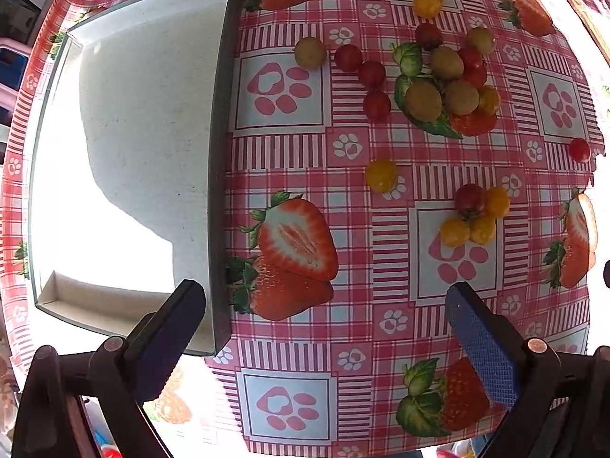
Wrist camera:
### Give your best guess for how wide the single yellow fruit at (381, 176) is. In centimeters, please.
2.2cm.

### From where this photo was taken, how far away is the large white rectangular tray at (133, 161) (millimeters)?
202mm.

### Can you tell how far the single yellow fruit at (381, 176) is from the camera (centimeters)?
18.1cm.

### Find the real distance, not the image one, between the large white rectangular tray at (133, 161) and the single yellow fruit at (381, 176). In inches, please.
7.7in.

